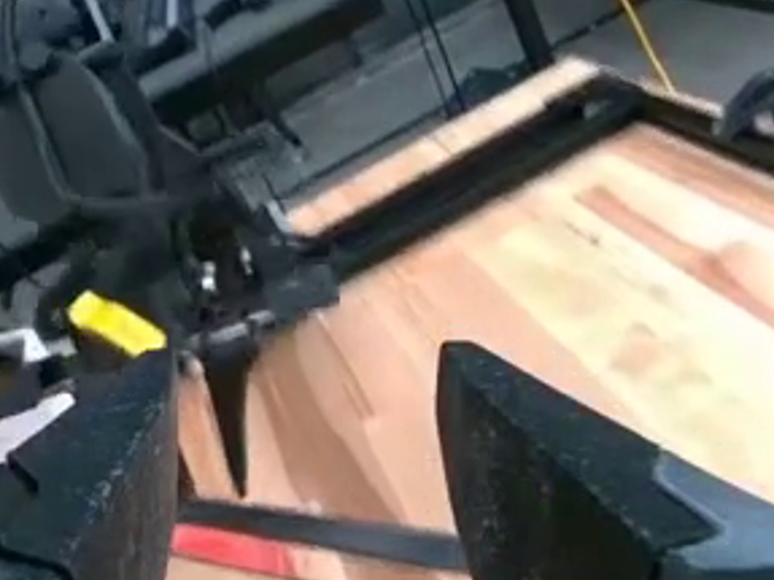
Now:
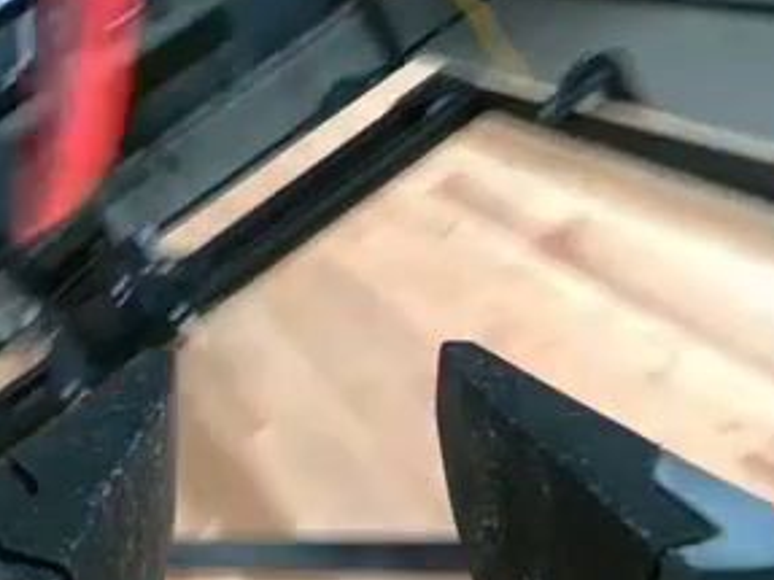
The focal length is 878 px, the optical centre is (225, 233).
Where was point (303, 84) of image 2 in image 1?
[437, 71]
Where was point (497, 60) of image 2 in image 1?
[654, 66]
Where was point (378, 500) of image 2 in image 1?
hidden
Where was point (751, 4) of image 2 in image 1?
out of view
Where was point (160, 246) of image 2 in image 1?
[285, 220]
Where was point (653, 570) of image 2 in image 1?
on the gripper
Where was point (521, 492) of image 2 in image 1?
on the gripper
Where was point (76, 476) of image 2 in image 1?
on the gripper
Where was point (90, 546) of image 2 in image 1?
on the gripper
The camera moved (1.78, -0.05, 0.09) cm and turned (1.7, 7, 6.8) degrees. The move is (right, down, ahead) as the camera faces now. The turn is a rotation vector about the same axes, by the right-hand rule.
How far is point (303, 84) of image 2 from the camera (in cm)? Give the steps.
Match in image 1: (437, 71)
Lens distortion: small
Without the rotation = (437, 71) rotated by (-1.7, -7, -6.8) degrees = (307, 84)
Disparity in x = 307 − 303 = 4 px, too small to triangulate
Depth ≈ 365.9 cm
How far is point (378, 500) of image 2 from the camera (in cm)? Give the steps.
Match in image 1: hidden, so can't triangulate
Depth ≈ 47.6 cm
